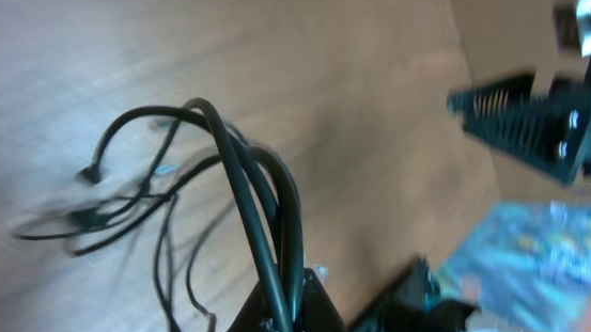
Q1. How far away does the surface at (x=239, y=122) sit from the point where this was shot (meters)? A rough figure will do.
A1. 0.48 m

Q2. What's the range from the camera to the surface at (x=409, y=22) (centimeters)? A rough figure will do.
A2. 74 cm

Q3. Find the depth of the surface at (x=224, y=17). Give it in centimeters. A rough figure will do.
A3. 48 cm

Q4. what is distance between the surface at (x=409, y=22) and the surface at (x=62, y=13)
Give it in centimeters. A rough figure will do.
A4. 64 cm

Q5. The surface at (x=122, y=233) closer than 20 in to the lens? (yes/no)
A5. yes

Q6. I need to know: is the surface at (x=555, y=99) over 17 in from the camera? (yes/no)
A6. no

